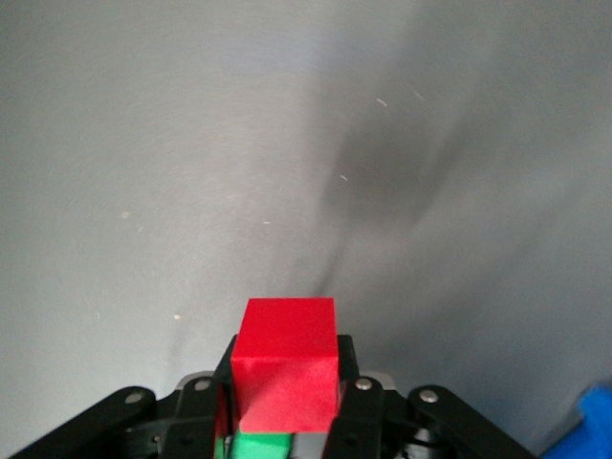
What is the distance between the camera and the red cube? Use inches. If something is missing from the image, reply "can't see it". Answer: ~4.7 in
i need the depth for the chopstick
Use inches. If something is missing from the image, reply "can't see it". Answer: can't see it
